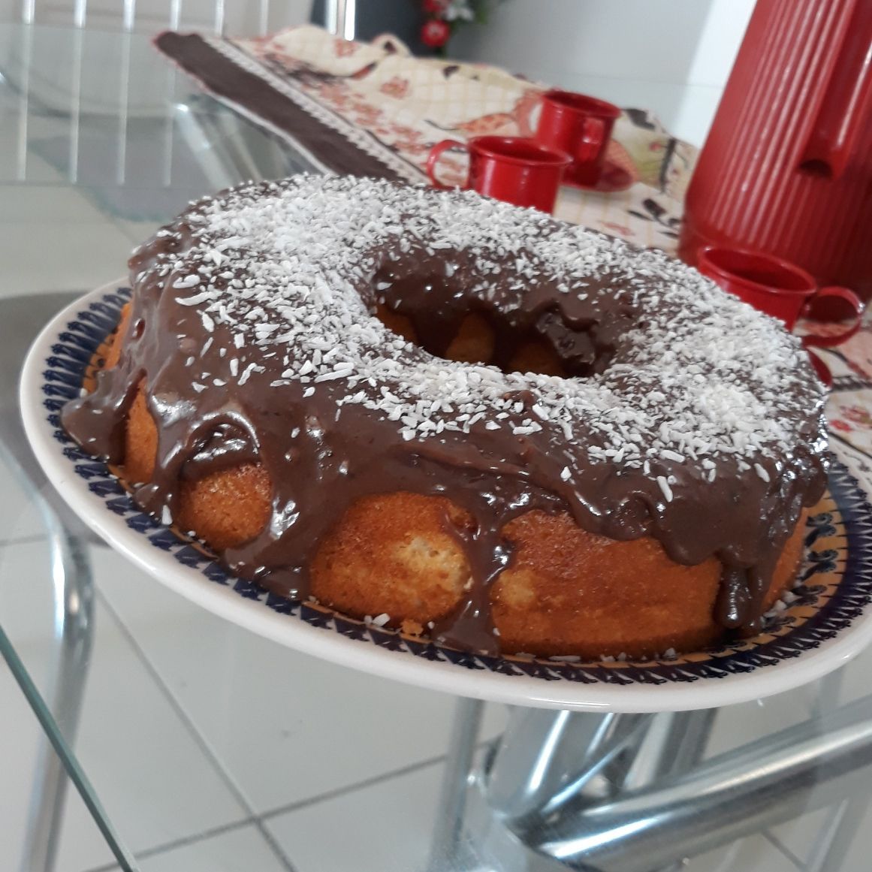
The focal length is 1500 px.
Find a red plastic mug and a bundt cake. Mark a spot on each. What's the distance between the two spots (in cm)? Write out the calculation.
Red plastic mug: at (777, 288), depth ~ 69.5 cm
Bundt cake: at (460, 421), depth ~ 48.1 cm
Offset in the image plane ~ 16.3 cm
Depth offset = 69.5 - 48.1 = 21.4 cm
Straight-line distance = sqrt(offset in the image plane**2 + depth offset**2) = sqrt(16.3**2 + 21.4**2) = 26.9 cm
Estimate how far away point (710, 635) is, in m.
0.514
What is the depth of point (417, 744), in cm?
54.7
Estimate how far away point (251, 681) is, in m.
0.560
